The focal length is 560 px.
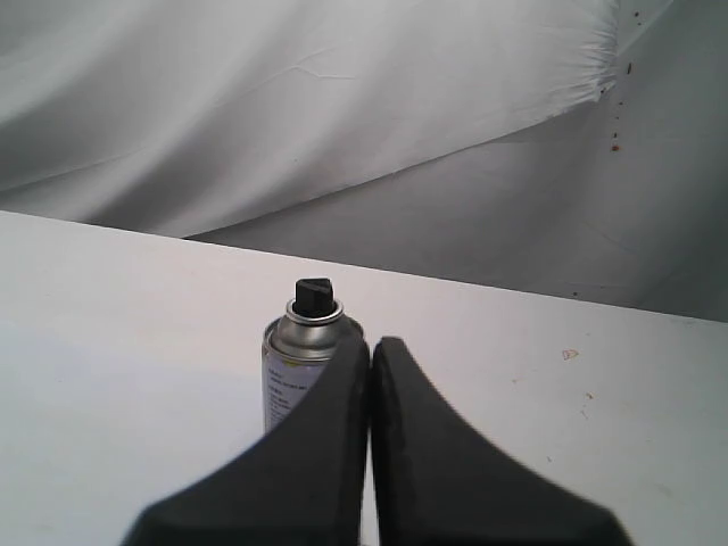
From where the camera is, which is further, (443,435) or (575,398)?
(575,398)

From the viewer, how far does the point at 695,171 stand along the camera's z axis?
845 mm

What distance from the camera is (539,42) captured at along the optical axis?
32.45 inches

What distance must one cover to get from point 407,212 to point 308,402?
0.919 meters

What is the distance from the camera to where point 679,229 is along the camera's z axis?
88.0 cm

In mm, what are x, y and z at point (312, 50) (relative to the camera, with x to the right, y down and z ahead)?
(-84, -332, 932)

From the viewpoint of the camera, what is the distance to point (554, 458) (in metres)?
0.419

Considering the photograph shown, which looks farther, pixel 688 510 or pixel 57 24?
pixel 57 24

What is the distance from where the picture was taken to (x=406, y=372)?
98 millimetres

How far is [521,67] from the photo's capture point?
0.847 m

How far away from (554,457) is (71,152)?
1084 mm

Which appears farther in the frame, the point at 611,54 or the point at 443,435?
the point at 611,54

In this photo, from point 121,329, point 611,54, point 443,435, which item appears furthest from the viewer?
point 611,54

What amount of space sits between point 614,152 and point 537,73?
17.2 cm

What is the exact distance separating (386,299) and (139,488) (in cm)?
34.2

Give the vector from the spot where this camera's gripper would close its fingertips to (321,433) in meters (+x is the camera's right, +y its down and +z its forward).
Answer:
(-0.007, -0.009, -0.043)

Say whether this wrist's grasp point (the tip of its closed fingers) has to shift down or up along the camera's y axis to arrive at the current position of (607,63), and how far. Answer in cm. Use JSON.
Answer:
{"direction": "up", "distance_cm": 29.9}

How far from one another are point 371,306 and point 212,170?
57.8cm

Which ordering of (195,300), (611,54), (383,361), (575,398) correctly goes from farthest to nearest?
(611,54)
(195,300)
(575,398)
(383,361)

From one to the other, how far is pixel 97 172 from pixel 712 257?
3.701 feet

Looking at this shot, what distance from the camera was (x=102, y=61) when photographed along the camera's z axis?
1036 millimetres

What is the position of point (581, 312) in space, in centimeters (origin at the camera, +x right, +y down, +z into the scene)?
(24.9, 7.0, 64.1)

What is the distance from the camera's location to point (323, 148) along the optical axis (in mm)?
986

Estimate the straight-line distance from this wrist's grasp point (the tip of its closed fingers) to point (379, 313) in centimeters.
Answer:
49.7

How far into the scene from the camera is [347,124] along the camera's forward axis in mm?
958

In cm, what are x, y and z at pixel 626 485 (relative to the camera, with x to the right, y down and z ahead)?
(18.4, 16.4, 39.6)

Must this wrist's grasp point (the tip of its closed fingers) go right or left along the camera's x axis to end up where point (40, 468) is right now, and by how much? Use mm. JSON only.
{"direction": "left", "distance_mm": 221}
